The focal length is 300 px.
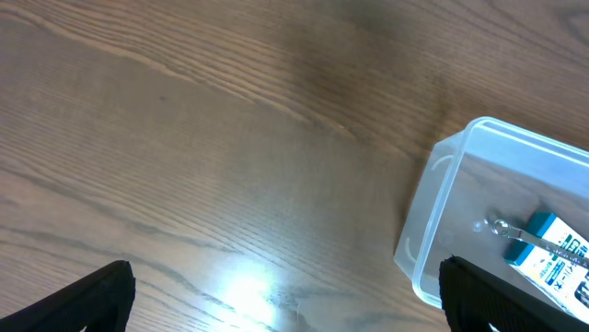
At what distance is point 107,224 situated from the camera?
1.224 ft

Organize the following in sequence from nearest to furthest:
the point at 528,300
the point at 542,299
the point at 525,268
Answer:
1. the point at 528,300
2. the point at 525,268
3. the point at 542,299

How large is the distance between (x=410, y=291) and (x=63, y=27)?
1.844ft

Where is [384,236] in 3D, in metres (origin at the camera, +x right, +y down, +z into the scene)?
(0.109, 0.087, 0.371)

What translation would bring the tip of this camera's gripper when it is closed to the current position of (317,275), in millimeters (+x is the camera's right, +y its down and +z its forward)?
(26, 101, 273)

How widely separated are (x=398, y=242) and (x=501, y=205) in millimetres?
139

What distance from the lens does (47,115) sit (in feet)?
1.254

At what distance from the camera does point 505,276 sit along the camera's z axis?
36.7 cm

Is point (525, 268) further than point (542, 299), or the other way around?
point (542, 299)

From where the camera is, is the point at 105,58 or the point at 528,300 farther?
the point at 105,58

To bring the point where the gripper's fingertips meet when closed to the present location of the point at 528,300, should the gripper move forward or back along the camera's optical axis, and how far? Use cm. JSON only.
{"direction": "back", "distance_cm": 2.9}

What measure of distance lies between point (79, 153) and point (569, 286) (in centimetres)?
60.9

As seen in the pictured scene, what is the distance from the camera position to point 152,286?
0.368 meters

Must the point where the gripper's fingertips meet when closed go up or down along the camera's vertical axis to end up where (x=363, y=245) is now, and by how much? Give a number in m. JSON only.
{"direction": "down", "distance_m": 0.065}

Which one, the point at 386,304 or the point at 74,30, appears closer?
the point at 386,304

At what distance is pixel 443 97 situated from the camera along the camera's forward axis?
0.383 m

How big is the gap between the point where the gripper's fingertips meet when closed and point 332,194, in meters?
0.284

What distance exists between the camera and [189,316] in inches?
14.41

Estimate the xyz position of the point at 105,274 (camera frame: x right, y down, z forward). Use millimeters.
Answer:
(-53, 30, 81)

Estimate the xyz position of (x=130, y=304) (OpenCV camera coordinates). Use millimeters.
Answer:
(-53, 44, 94)

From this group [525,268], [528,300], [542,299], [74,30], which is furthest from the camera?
[74,30]

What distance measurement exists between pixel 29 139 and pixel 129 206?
0.157 m

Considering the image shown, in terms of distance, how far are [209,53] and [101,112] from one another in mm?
159

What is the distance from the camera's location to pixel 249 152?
379 millimetres

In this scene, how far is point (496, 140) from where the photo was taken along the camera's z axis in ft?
1.029

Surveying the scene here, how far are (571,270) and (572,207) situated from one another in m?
0.082

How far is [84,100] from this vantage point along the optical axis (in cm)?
38.4
